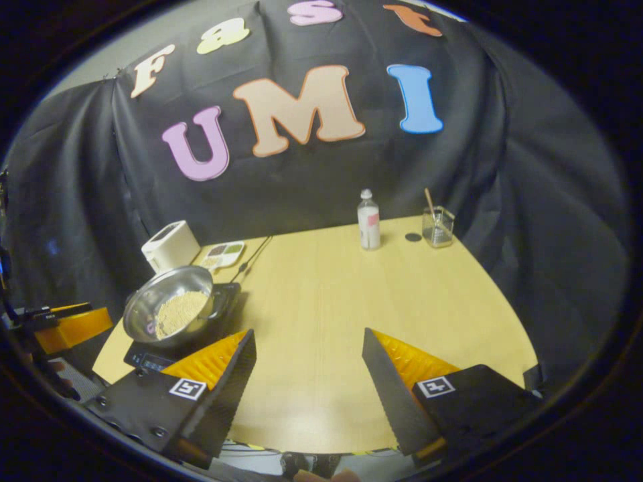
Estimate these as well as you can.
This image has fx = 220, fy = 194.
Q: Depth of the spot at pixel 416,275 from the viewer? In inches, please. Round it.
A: roughly 20 inches
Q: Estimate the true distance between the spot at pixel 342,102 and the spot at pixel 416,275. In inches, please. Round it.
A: roughly 24 inches
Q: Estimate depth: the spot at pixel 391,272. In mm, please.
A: roughly 527 millimeters
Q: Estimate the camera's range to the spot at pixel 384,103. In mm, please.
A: roughly 534 millimeters
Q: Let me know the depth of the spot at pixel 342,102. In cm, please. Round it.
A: roughly 54 centimeters
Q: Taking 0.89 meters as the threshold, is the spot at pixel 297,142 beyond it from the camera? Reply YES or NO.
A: NO
